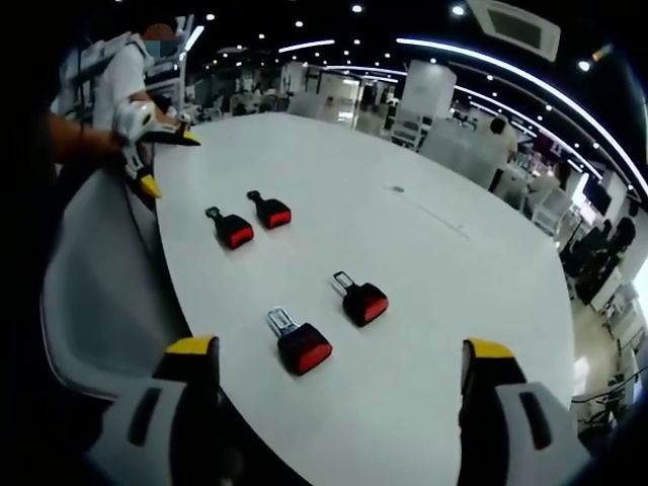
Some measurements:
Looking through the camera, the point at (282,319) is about 0.263 meters away.
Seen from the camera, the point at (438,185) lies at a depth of 0.735 meters.
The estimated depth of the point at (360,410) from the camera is 0.186 meters.
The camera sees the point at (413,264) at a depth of 0.376 meters.
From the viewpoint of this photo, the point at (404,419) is 0.177 meters away.
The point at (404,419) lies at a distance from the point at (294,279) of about 0.248 meters.
